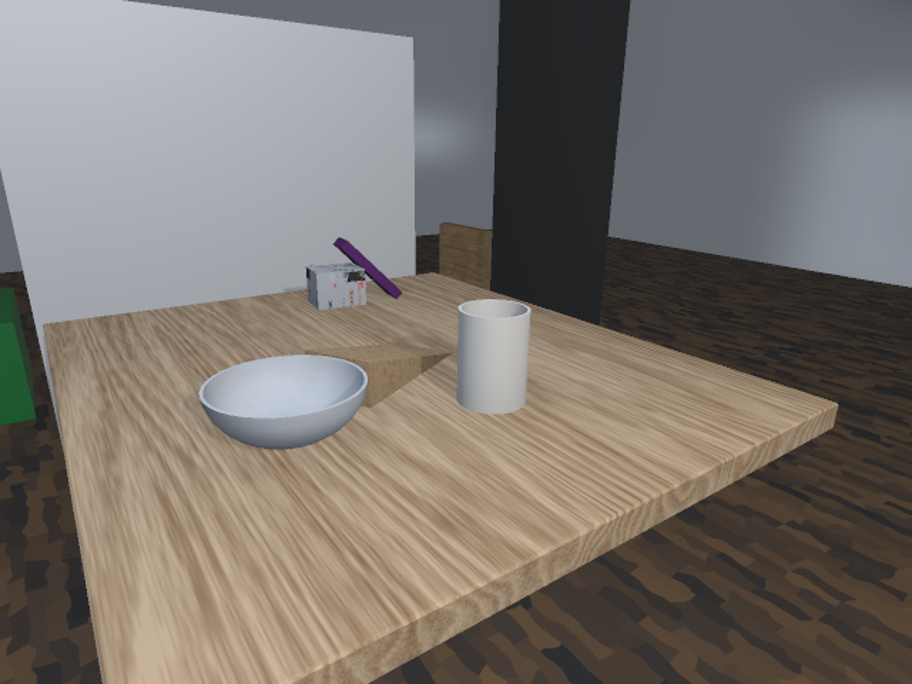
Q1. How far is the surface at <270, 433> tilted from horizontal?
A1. 66 deg

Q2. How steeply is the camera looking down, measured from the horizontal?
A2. 19 deg

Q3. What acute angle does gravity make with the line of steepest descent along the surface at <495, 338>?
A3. 0 deg

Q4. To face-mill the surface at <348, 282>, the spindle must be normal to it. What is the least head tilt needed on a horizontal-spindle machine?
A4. 0 deg

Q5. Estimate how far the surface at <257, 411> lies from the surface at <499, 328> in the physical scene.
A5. 23.7cm

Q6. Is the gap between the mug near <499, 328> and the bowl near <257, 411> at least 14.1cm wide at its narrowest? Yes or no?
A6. no

